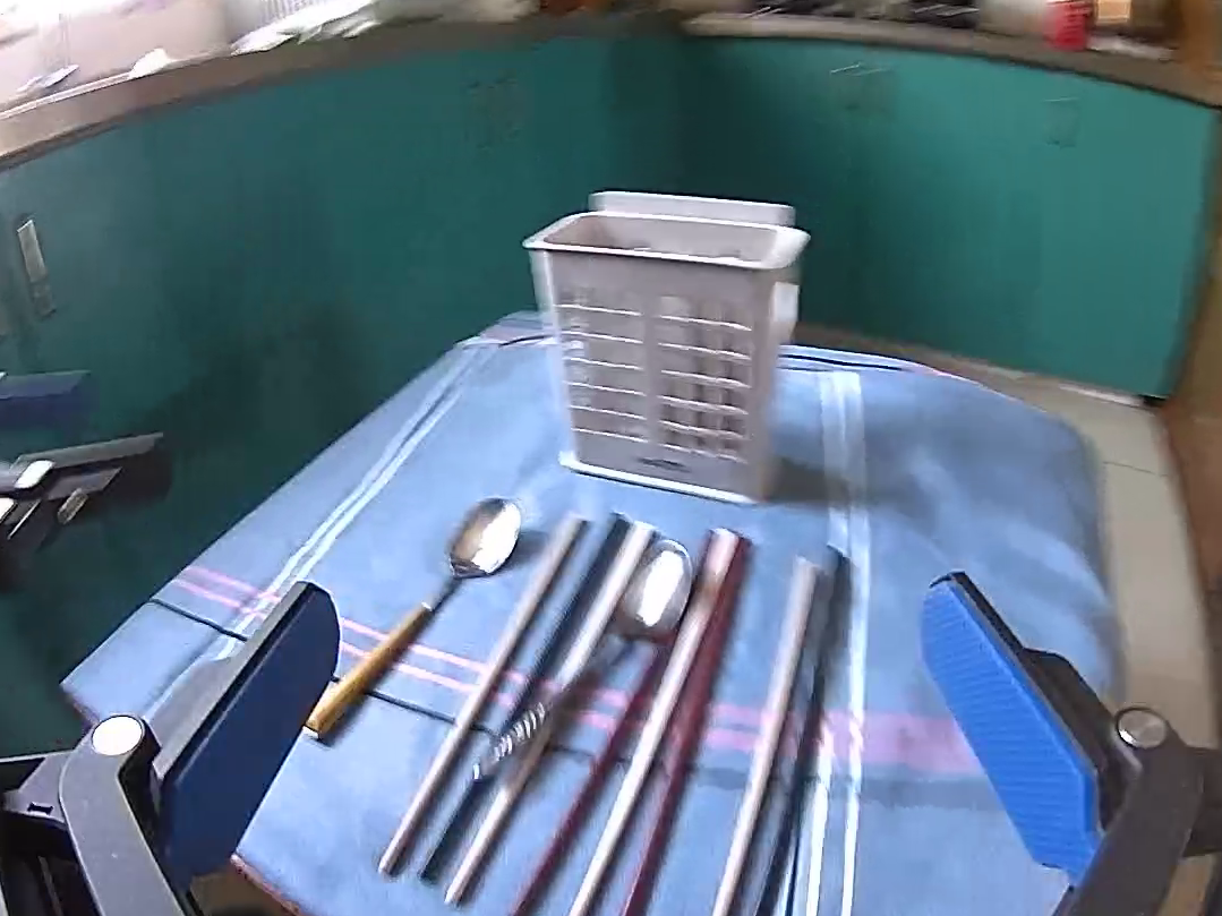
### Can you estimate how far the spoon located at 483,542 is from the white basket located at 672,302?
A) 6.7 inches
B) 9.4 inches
A)

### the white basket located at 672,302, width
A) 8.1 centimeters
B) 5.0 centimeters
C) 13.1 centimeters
C)

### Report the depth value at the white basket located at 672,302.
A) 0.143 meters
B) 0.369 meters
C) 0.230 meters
B)

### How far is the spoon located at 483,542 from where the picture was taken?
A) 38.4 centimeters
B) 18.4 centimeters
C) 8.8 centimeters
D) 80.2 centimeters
A)

